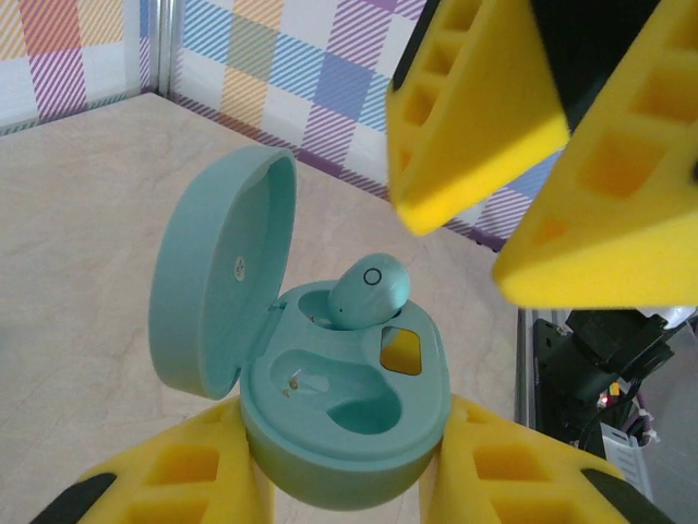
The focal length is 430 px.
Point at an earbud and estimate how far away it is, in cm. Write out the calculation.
Location: (372, 292)
Endpoints: (345, 273), (390, 318)
Size in pixels = sqrt((390 - 345)^2 + (318 - 273)^2) = 64 px
Real size: about 1.4 cm
Depth = focal length * real size / size in pixels = 430 * 1.4 / 64 = 9.4 cm
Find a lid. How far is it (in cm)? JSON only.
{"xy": [192, 294], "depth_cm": 6.6}
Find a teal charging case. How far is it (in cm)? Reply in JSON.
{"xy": [378, 437], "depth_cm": 6.8}
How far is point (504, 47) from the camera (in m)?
0.099
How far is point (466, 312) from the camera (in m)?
0.555
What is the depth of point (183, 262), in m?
0.067
